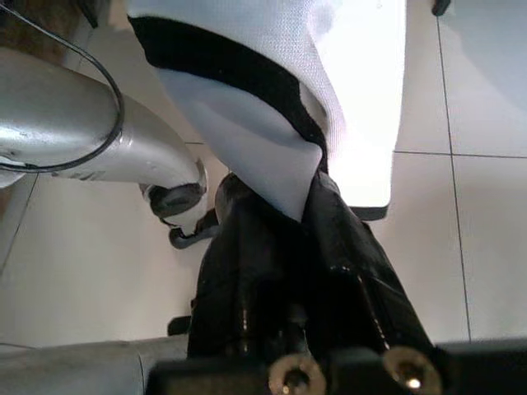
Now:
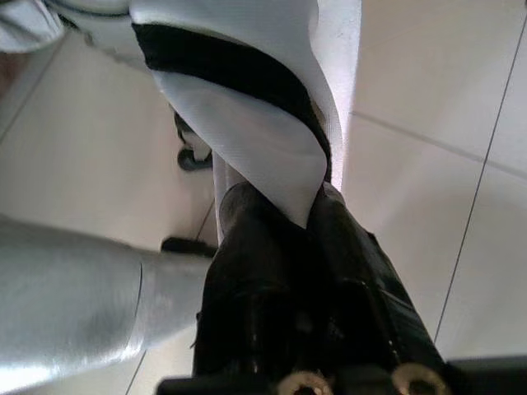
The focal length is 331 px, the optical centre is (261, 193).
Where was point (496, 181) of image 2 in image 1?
[468, 173]
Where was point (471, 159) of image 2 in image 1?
[438, 160]
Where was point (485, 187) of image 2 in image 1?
[460, 181]
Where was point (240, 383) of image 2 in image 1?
on the gripper
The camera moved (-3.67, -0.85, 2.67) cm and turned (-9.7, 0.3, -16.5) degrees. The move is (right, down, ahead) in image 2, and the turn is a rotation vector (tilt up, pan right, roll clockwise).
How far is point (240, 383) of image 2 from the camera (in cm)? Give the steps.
In image 1: it moves with the camera, so can't triangulate
Depth ≈ 5.2 cm
